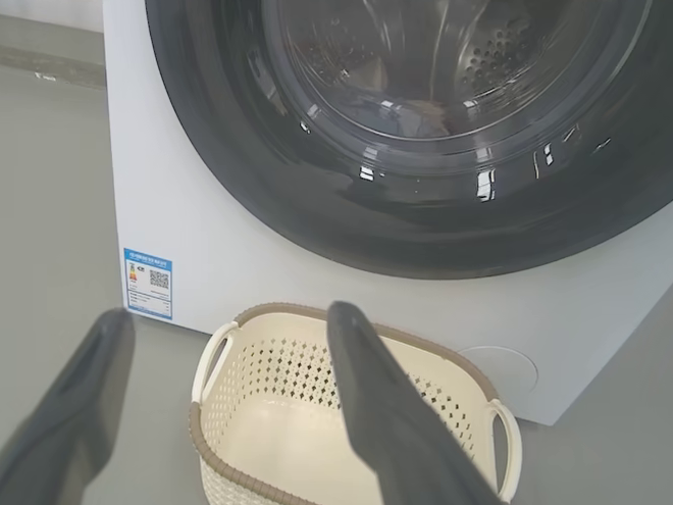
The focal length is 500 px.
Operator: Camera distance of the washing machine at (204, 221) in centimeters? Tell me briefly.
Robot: Looks like 56.6 centimeters.
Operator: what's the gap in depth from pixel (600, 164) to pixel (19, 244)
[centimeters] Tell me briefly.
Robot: Something like 32.3 centimeters.
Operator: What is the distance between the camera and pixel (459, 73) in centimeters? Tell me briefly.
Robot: 48.1 centimeters from the camera.
